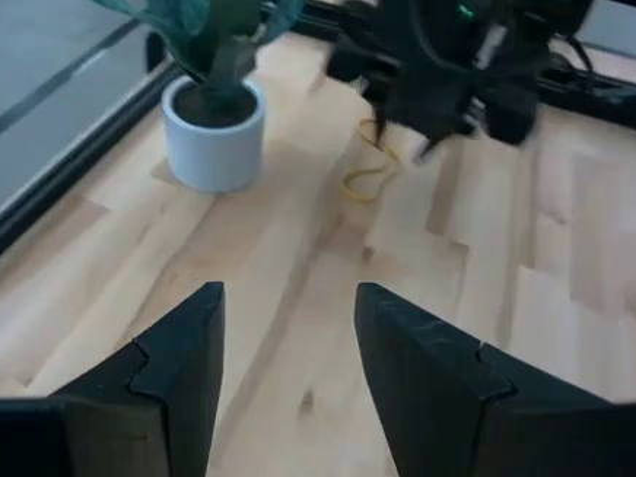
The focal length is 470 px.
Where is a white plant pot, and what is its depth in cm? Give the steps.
Pixel: (213, 155)
Edge pixels: (166, 133), (261, 137)
Apparent span = √((261 - 166)² + (137 - 133)²) = 95 px
Actual span ≈ 8.6 cm
Distance = focal length × actual span / apparent span = 470 × 8.6 / 95 = 42.5 cm
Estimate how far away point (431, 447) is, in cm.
7.2
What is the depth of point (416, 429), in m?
0.076
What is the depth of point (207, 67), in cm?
37.9
